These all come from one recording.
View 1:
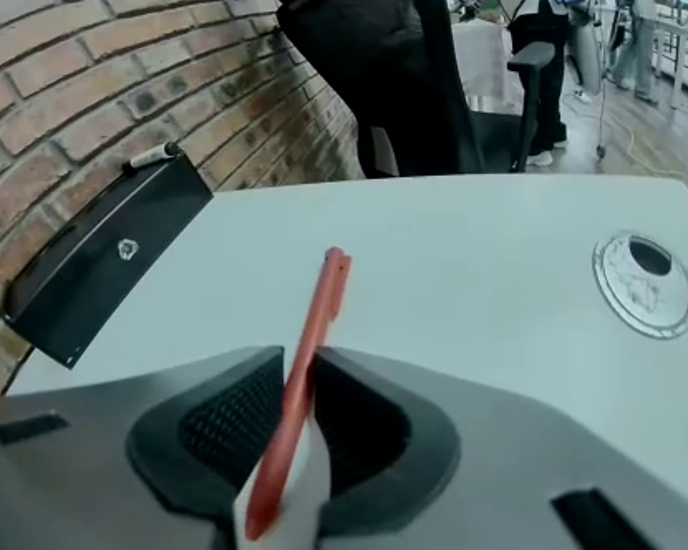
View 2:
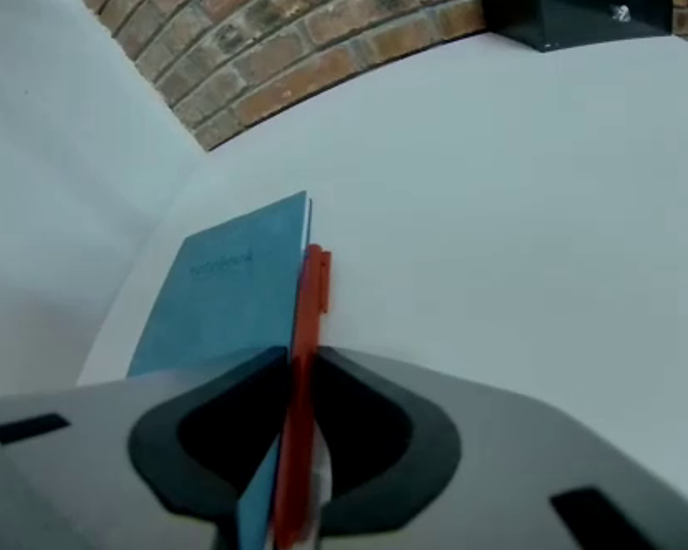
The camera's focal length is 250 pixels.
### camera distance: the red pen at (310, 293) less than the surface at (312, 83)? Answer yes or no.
yes

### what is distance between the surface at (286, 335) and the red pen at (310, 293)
approx 1.0 inches

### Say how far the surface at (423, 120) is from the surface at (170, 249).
roughly 11.9 inches

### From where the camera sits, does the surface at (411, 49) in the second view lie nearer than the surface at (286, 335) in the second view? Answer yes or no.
no

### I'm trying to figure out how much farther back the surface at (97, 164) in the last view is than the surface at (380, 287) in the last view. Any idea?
Estimated 4.1 inches.

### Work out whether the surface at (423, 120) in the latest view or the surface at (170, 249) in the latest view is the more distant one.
The surface at (170, 249) in the latest view lies farther out.

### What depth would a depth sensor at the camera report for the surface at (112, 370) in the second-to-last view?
5.5 inches, roughly.

